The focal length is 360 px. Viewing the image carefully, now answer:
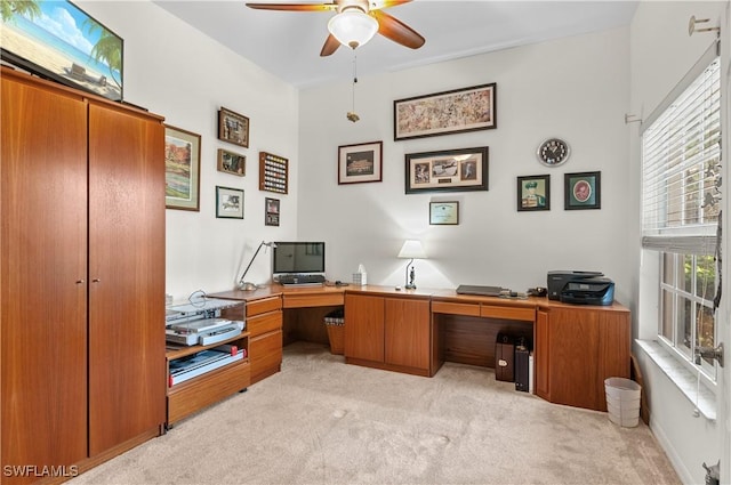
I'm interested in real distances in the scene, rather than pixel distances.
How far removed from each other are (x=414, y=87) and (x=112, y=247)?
3.17 m

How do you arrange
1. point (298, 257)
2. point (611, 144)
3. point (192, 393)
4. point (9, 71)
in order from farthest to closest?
point (298, 257) > point (611, 144) > point (192, 393) > point (9, 71)

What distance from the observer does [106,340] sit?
1.95 meters

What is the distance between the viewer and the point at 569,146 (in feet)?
10.6

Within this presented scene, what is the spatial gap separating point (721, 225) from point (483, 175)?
8.19 feet

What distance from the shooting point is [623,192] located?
3.07 metres

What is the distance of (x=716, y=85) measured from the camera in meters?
1.60

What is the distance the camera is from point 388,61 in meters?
3.74

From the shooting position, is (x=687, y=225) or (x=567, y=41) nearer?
(x=687, y=225)

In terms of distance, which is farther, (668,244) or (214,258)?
(214,258)

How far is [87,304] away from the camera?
1.87 m

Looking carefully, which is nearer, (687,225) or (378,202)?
(687,225)

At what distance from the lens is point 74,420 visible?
1.81m

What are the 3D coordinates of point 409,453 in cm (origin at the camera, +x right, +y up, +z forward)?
(25, -120, 206)

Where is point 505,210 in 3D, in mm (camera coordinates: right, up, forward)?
(1342, 307, 3482)

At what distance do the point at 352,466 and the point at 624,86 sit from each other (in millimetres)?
3560

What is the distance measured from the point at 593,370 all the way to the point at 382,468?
1722mm

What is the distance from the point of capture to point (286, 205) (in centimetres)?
432

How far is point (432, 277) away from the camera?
12.4 feet

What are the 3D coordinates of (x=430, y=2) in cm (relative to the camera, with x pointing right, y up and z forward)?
(49, 184, 278)

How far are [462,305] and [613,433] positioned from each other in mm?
1286

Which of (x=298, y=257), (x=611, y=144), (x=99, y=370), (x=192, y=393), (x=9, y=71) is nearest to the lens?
(x=9, y=71)

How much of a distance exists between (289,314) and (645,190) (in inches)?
142
